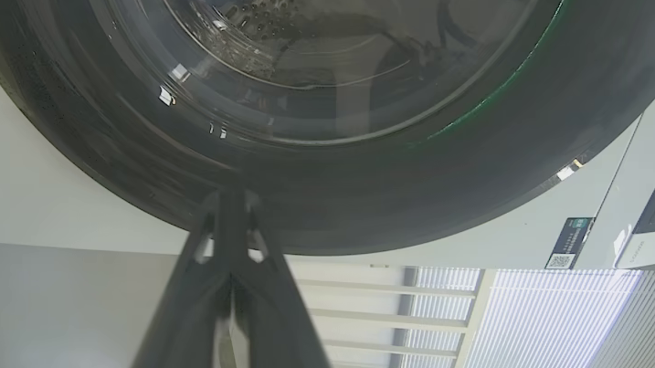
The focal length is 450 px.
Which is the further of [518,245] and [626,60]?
[518,245]

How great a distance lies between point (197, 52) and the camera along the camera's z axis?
32.6 cm

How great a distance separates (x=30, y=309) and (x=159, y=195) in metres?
0.465

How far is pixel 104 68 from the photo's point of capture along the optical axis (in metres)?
0.291

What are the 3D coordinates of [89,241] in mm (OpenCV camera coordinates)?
(-246, 63, 443)

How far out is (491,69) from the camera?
31.2 cm

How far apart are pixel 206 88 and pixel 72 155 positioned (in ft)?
0.392

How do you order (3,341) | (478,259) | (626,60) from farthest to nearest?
(3,341)
(478,259)
(626,60)

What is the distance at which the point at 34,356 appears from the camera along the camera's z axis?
2.161 ft

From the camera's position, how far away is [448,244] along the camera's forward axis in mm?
443

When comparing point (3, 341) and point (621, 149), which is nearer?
point (621, 149)

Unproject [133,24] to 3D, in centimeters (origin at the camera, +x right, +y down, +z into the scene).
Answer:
(-13.7, -11.4, 29.2)

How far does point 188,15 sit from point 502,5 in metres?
0.215

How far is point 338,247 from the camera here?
1.238ft

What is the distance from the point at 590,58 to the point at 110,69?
1.016 ft

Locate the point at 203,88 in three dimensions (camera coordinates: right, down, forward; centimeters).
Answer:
(-9.5, -7.4, 33.4)

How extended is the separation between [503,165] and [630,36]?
109 mm

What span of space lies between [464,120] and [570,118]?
0.062m

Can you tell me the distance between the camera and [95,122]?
306 millimetres

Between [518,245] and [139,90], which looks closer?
[139,90]

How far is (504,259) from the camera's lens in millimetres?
454

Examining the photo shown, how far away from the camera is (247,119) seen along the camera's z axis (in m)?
0.347

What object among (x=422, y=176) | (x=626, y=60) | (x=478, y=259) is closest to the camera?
(x=626, y=60)
